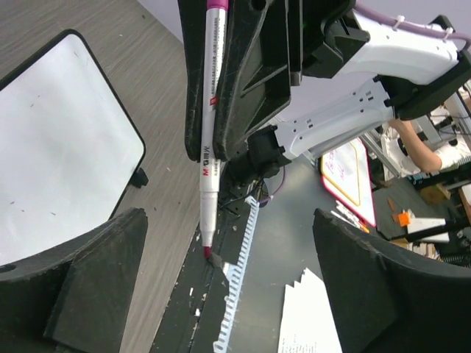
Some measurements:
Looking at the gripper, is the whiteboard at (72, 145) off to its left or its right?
It's left for the whiteboard at (72, 145).
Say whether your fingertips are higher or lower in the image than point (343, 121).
In the image, the fingertips appear lower than point (343, 121).
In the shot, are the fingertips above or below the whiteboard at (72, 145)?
The fingertips appear below the whiteboard at (72, 145) in the shot.
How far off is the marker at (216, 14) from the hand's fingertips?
The gap is 10 centimeters.
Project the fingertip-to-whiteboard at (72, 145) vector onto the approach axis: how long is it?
Around 17 centimeters to go.
